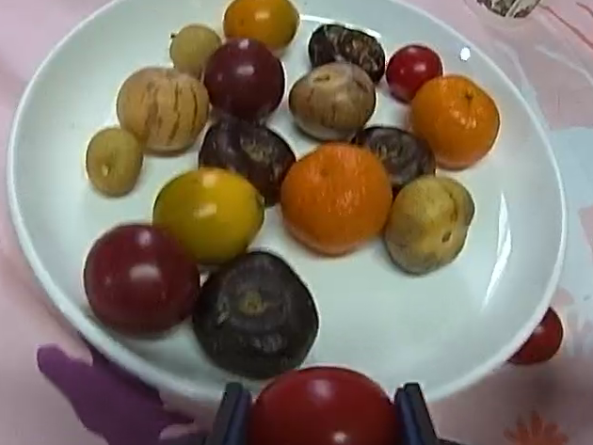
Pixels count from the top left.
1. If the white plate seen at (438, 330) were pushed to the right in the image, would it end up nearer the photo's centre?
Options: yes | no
no
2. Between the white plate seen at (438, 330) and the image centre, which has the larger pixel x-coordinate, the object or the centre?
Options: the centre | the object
the object
